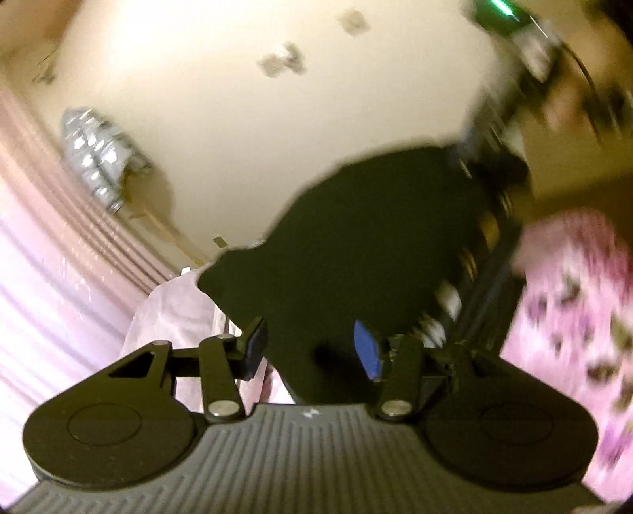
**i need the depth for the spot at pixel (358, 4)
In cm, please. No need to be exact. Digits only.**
86

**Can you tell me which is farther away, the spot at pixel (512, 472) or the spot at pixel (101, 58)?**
spot at pixel (101, 58)

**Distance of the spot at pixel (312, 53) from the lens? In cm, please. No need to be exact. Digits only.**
104

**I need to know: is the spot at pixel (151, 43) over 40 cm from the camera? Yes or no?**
Yes

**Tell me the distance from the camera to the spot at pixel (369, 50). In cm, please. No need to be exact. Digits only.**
100

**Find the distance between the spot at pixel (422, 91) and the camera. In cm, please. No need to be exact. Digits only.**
109

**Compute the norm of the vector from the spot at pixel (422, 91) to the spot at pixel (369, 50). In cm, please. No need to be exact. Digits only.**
29

